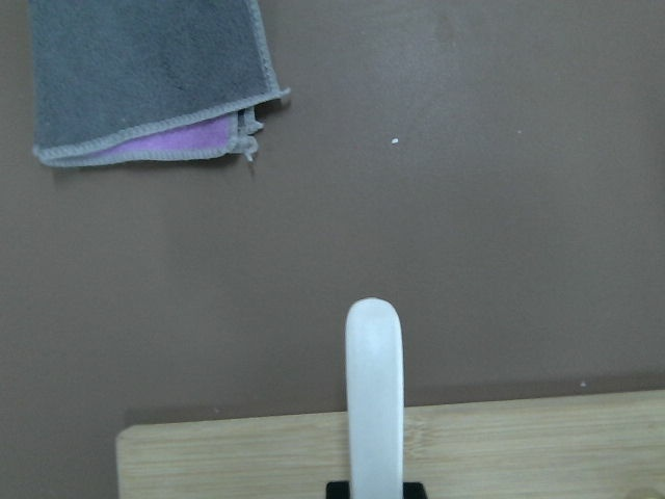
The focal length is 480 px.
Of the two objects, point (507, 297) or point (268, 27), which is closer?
point (507, 297)

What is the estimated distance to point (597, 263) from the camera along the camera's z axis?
0.768 ft

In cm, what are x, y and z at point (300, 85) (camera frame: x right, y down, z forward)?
(-1.7, -8.6, 25.5)

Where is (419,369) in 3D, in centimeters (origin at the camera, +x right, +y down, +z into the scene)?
(4.2, 6.0, 23.8)

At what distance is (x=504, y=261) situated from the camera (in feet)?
0.783

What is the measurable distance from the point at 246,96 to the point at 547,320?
0.617ft

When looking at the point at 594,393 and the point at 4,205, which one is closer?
the point at 594,393

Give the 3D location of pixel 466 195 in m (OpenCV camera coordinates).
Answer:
(0.067, -0.026, 0.243)

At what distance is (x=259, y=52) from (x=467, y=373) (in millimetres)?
196

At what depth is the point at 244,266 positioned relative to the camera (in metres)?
0.251

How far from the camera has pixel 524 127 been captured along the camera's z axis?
0.243 metres

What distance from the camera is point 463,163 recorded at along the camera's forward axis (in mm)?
244

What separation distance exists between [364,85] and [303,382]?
0.156 metres

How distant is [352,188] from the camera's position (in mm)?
249

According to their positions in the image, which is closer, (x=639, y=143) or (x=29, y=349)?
(x=639, y=143)

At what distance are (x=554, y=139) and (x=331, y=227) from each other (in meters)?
0.120

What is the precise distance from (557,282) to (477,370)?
2.30 inches

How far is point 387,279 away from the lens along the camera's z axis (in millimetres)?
243

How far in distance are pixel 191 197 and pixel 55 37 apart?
11.4 centimetres

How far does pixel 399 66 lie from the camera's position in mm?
251

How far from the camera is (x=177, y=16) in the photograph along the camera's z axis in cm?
25.4
